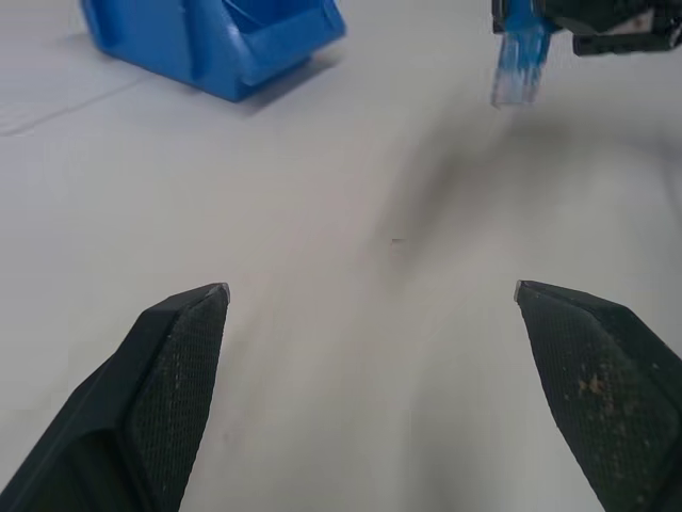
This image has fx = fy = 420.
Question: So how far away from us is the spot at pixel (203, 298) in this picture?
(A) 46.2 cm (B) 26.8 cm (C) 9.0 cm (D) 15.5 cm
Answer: (C) 9.0 cm

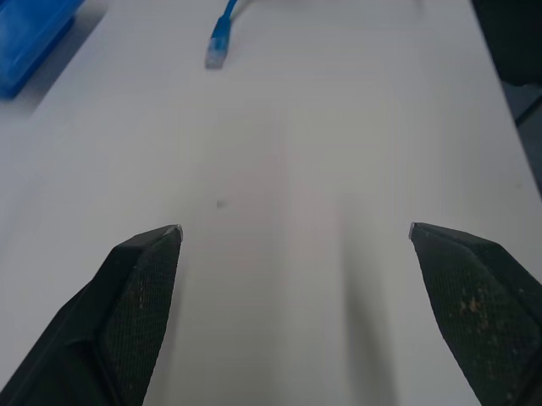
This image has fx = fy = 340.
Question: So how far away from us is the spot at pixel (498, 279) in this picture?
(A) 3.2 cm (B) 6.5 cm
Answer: (B) 6.5 cm

